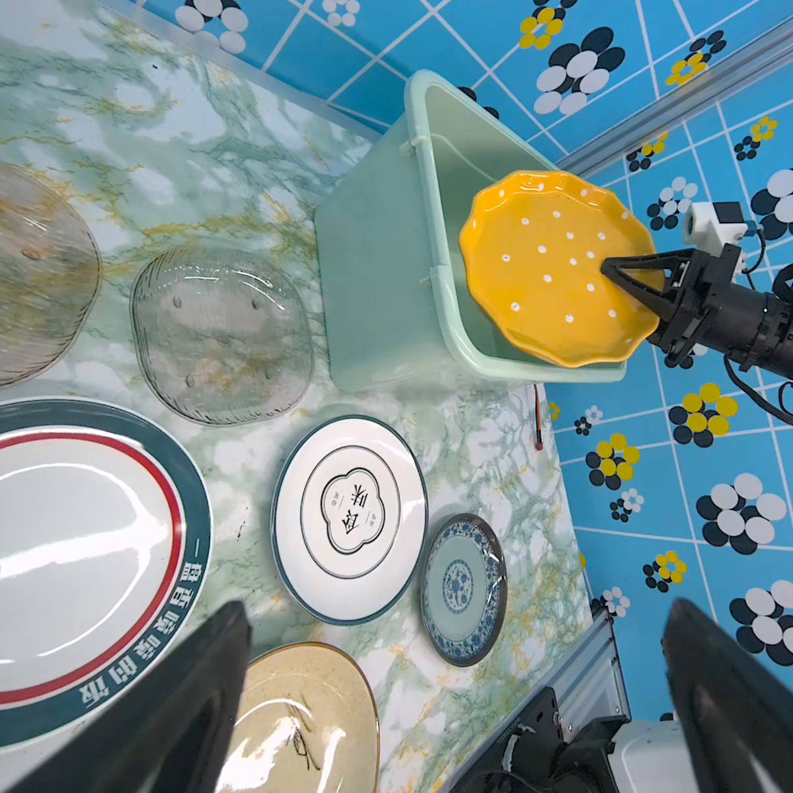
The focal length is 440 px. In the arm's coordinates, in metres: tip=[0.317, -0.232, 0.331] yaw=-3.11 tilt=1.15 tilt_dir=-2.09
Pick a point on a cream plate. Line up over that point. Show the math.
Cream plate: pixel (306, 728)
Going straight down, the gripper lands at: (72, 602)
Offset right in the picture ≈ 0.180 m
Offset up in the picture ≈ -0.092 m
Picture right, in the arm's axes = (cos(yaw), sin(yaw)) = (cos(-3.11), sin(-3.11)) = (-1.000, -0.032)
Picture up, in the arm's axes = (-sin(yaw), cos(yaw)) = (0.032, -1.000)
Move = offset right × picture right + offset up × picture up = 0.180 × (-1.000, -0.032) + (-0.092) × (0.032, -1.000) = (-0.183, 0.086) m
Goal = tip + move = (0.317, -0.232) + (-0.183, 0.086) = (0.134, -0.146) m
Distance to move = √((-0.183)² + 0.086²) = 0.202 m
Lined up before the move (within 0.02 m)? 0.202 ≥ 0.02, so no
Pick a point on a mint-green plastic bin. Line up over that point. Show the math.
Mint-green plastic bin: pixel (408, 326)
Going straight down, the gripper lands at: (72, 602)
Offset right in the picture ≈ 0.138 m
Offset up in the picture ≈ 0.190 m
Picture right, in the arm's axes = (cos(yaw), sin(yaw)) = (cos(-3.11), sin(-3.11)) = (-1.000, -0.032)
Picture up, in the arm's axes = (-sin(yaw), cos(yaw)) = (0.032, -1.000)
Move = offset right × picture right + offset up × picture up = 0.138 × (-1.000, -0.032) + 0.190 × (0.032, -1.000) = (-0.132, -0.194) m
Goal = tip + move = (0.317, -0.232) + (-0.132, -0.194) = (0.185, -0.426) m
Distance to move = √((-0.132)² + (-0.194)²) = 0.235 m
Lined up before the move (within 0.02 m)? 0.235 ≥ 0.02, so no
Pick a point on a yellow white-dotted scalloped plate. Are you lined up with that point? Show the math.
Yellow white-dotted scalloped plate: pixel (544, 226)
Going straight down, the gripper lands at: (72, 602)
Offset right in the picture ≈ 0.239 m
Offset up in the picture ≈ 0.307 m
Picture right, in the arm's axes = (cos(yaw), sin(yaw)) = (cos(-3.11), sin(-3.11)) = (-1.000, -0.032)
Picture up, in the arm's axes = (-sin(yaw), cos(yaw)) = (0.032, -1.000)
Move = offset right × picture right + offset up × picture up = 0.239 × (-1.000, -0.032) + 0.307 × (0.032, -1.000) = (-0.229, -0.315) m
Goal = tip + move = (0.317, -0.232) + (-0.229, -0.315) = (0.088, -0.547) m
Distance to move = √((-0.229)² + (-0.315)²) = 0.389 m
Lined up (within 0.02 m)? 0.389 ≥ 0.02, so no
